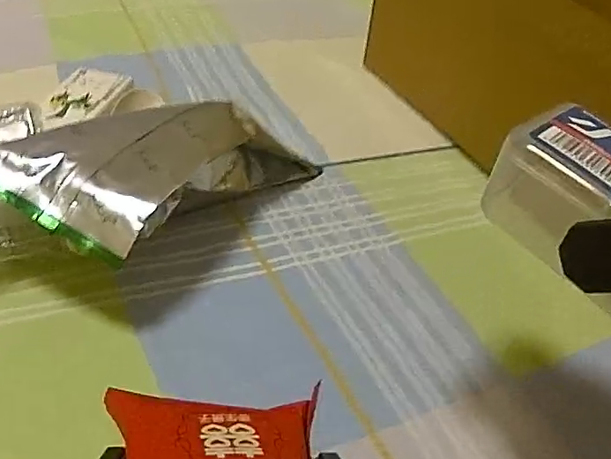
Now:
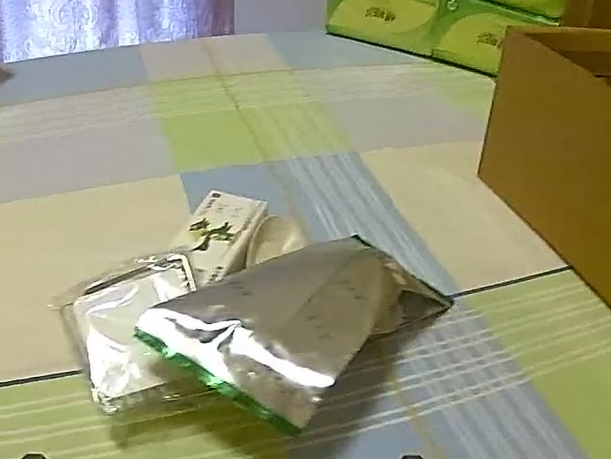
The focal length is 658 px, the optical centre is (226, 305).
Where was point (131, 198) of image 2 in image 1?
[5, 85]
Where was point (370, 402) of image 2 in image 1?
[221, 257]
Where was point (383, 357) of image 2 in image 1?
[239, 217]
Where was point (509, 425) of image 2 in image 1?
[373, 283]
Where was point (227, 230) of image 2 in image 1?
[87, 100]
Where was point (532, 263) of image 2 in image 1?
[415, 141]
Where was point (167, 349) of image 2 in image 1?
out of view
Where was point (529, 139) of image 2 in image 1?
[411, 20]
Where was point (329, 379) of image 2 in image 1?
[154, 207]
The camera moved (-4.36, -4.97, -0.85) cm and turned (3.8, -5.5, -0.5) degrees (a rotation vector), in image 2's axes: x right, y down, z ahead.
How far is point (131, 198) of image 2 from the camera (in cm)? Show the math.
In image 1: (5, 85)
Lens distortion: too large to triangulate
Depth ≈ 44.7 cm
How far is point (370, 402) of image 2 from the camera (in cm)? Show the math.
In image 1: (221, 257)
Lens distortion: small
With the camera's turn undone = (221, 257) rotated by (-3.8, 5.5, 0.5) degrees = (284, 301)
Shift in y = 301 − 402 = -101 px
Pixels from centre = 301 − 305 = -4 px
Depth = (focal length × move down − pixels from centre × move ahead) / shift = (658 × (-4.97) − (-4) × (-0.85)) / (-101) = (-3270.26 − 3.4) / (-101) = -3273.66 / (-101) = 32.4 cm
